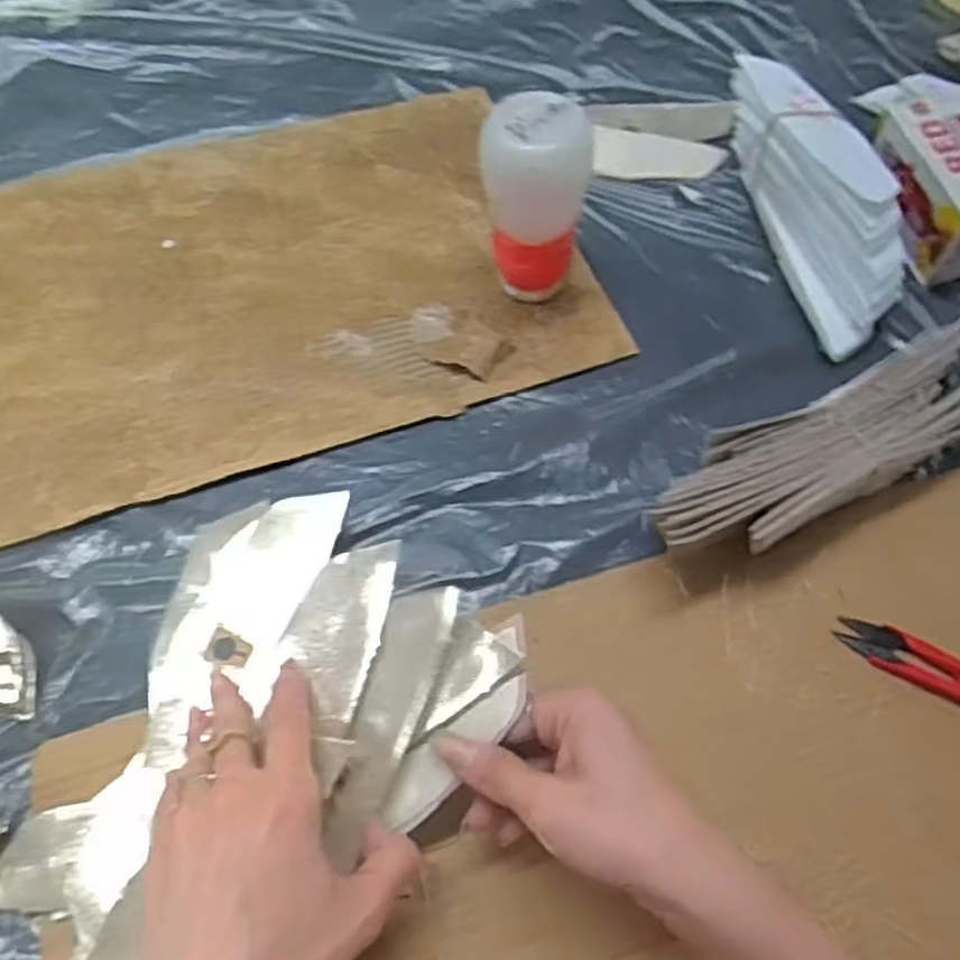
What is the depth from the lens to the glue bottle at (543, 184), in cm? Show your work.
Edges: (535, 91), (535, 302)
Actual size parallel to the image plane ≈ 13.3 cm
Apparent size = 302 − 91 = 211 px
Focal length ≈ 840 px
Distance from the camera = focal length × actual size ÷ apparent size = 840 × 13.3 ÷ 211 = 52.9 cm
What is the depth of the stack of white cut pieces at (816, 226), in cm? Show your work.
Edges: (744, 54), (864, 345)
Actual size parallel to the image plane ≈ 21.9 cm
Apparent size = √((864 − 744)² + (345 − 54)²) = 315 px
Distance from the camera = focal length × actual size ÷ apparent size = 840 × 21.9 ÷ 315 = 58.4 cm
